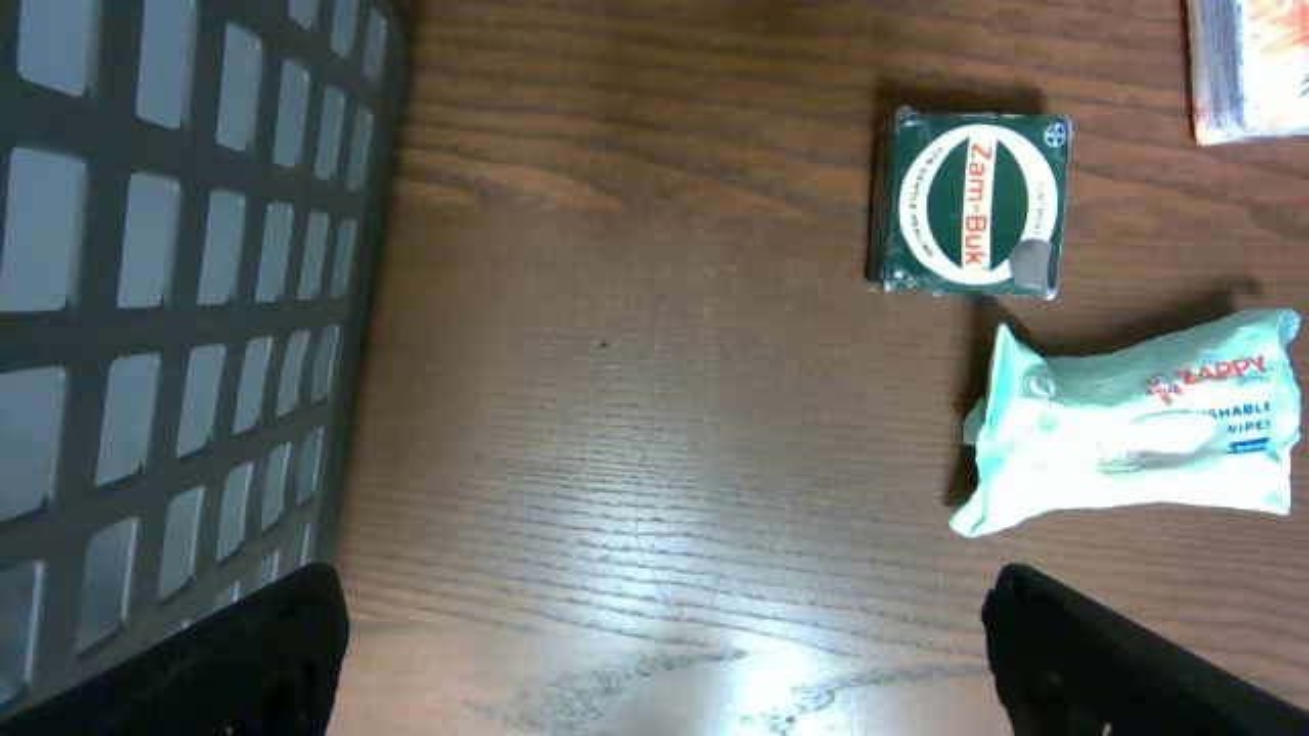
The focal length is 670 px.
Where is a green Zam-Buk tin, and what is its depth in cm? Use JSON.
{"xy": [970, 191], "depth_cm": 23.1}
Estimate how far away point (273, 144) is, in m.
0.172
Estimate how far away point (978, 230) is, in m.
0.232
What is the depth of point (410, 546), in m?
0.286
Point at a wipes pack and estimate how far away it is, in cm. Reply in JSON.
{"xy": [1156, 422], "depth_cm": 22.4}
